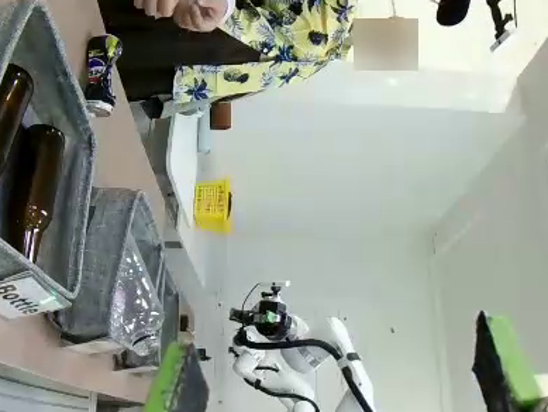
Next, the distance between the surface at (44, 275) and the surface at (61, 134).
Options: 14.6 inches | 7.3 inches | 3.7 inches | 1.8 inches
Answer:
7.3 inches
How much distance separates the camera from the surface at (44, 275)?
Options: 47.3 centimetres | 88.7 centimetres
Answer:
47.3 centimetres
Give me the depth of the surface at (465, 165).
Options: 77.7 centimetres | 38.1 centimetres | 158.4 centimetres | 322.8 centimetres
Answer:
322.8 centimetres
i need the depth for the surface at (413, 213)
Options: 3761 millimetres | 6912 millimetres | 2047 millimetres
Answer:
3761 millimetres
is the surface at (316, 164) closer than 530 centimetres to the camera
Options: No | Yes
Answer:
Yes
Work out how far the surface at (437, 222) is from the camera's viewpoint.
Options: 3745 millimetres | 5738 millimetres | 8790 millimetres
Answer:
3745 millimetres
